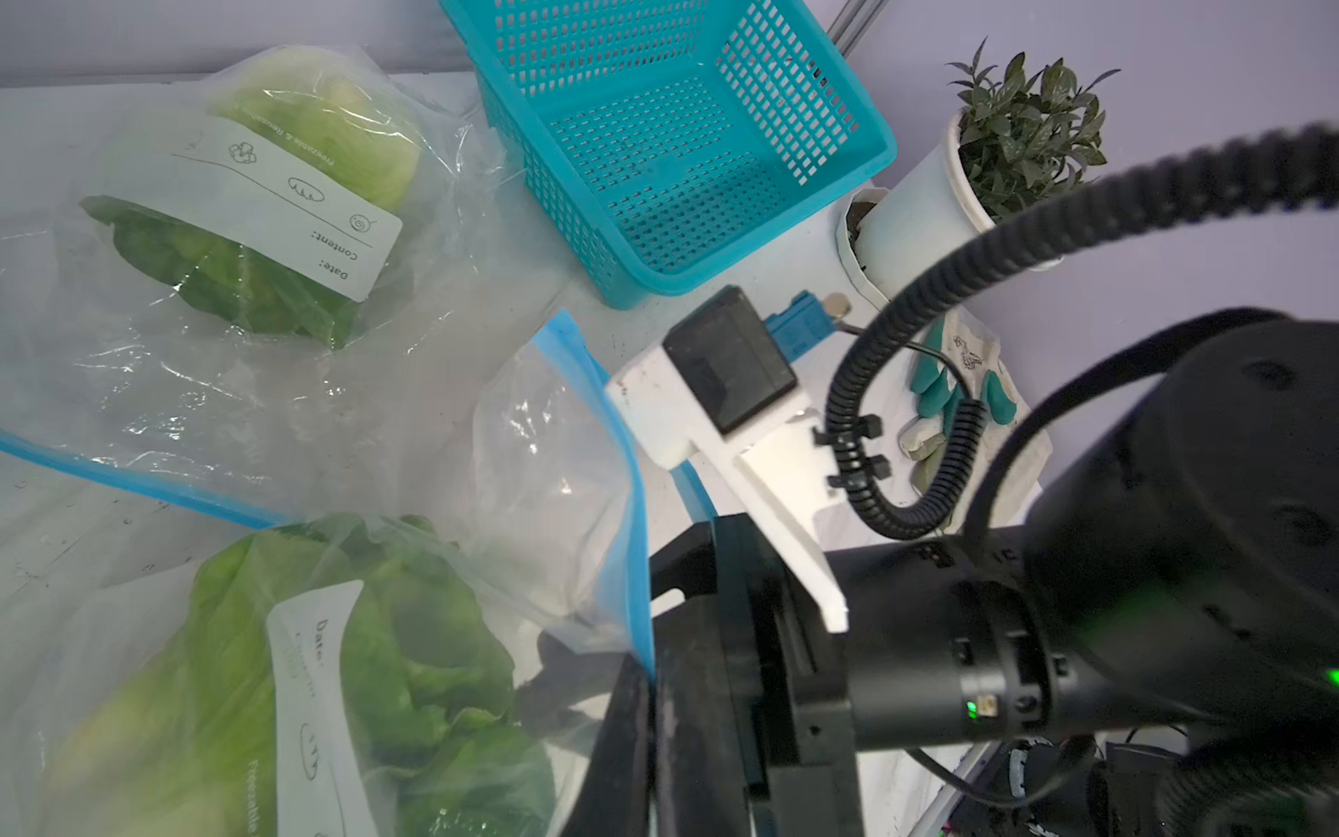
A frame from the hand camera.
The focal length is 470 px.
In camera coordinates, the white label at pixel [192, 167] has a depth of 222 millimetres.
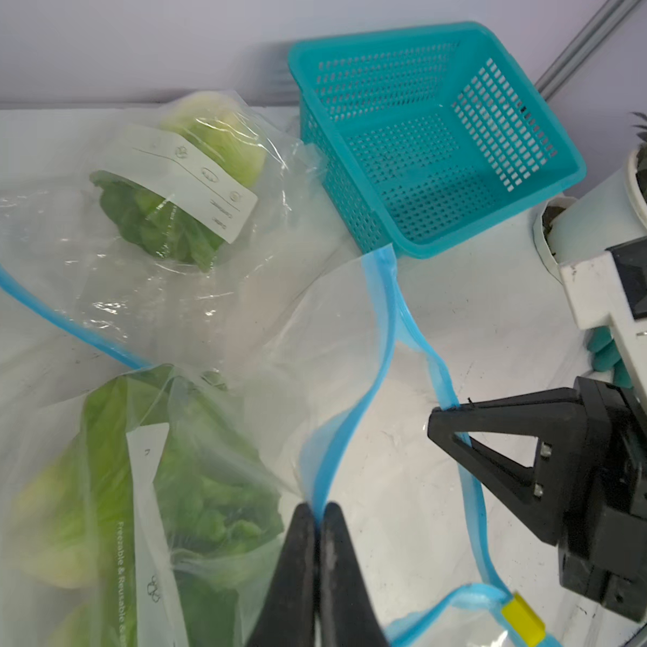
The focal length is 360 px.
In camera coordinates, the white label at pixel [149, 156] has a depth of 312 millimetres.
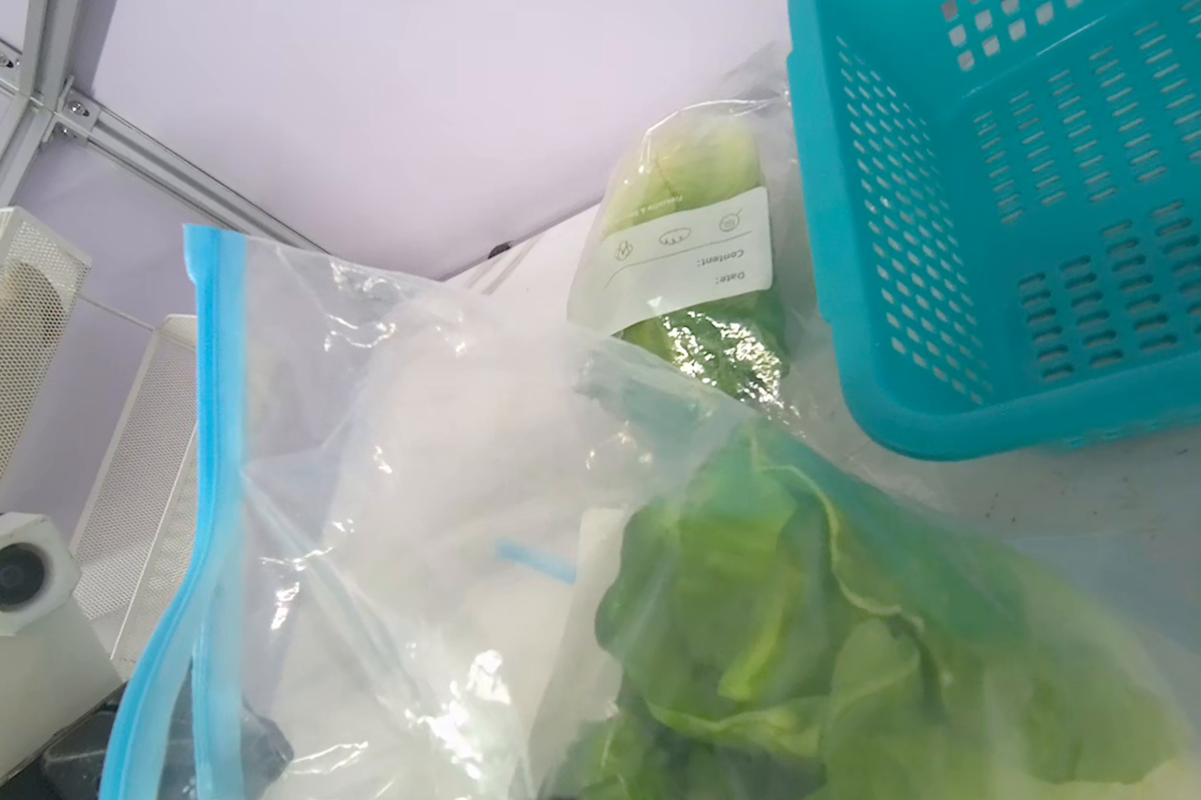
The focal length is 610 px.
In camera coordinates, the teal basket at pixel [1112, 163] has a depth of 267 millimetres.
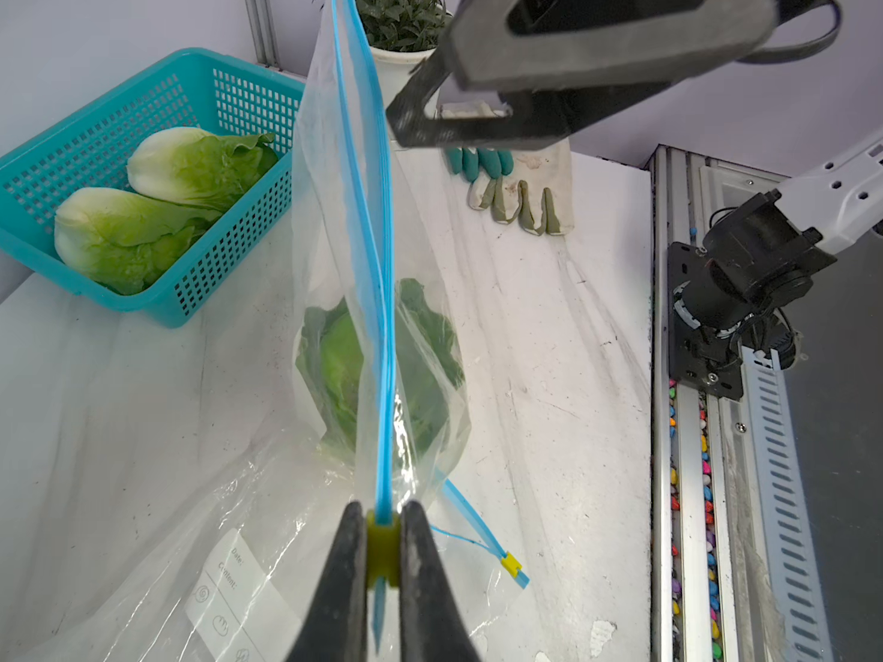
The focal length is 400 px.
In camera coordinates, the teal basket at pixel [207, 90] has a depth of 594 millimetres.
